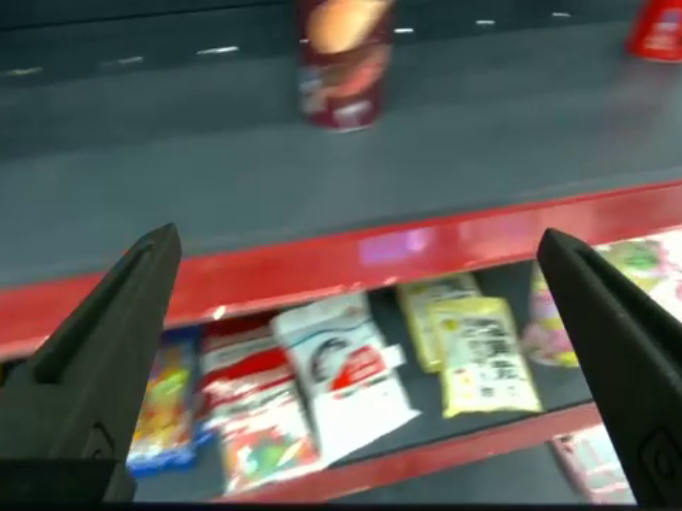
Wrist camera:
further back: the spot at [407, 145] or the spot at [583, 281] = the spot at [407, 145]
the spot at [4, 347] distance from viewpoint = 276 millimeters
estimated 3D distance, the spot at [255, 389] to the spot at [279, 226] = 382 millimeters
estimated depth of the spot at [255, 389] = 622 millimeters
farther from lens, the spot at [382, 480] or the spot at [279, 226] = the spot at [382, 480]
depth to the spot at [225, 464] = 590 millimeters
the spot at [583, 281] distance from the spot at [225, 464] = 587 millimeters
